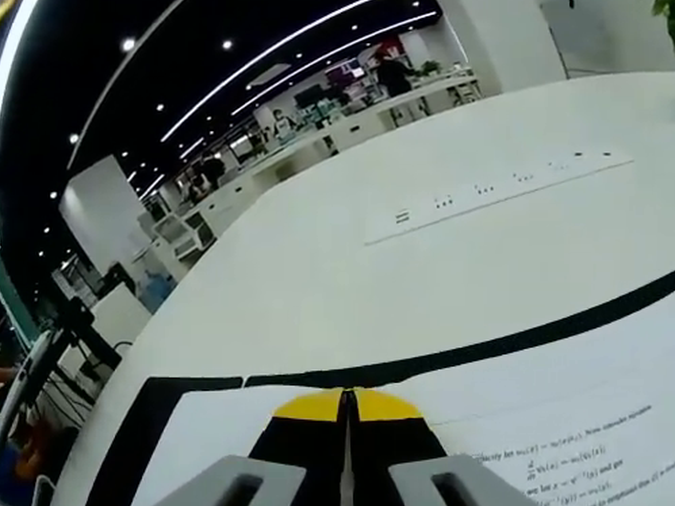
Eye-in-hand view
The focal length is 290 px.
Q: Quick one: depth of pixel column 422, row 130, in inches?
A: 23.2 in
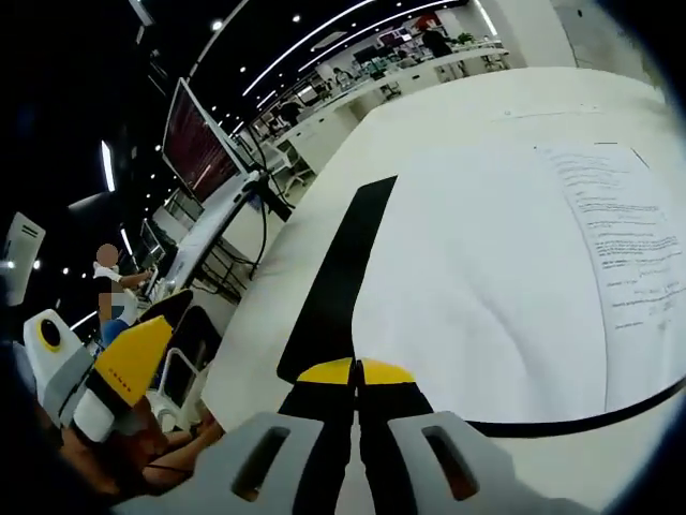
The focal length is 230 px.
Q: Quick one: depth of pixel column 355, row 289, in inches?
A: 9.3 in
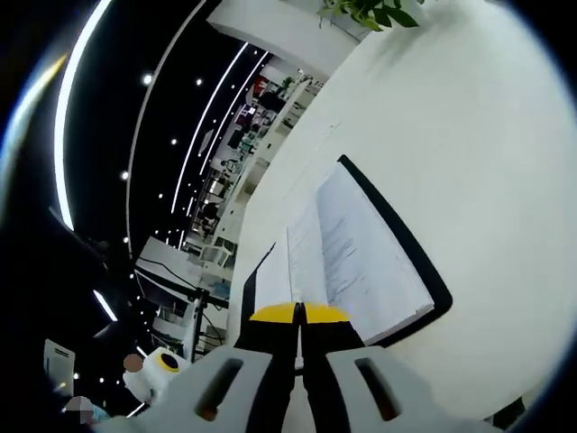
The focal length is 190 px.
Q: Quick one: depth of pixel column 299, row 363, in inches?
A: 8.4 in
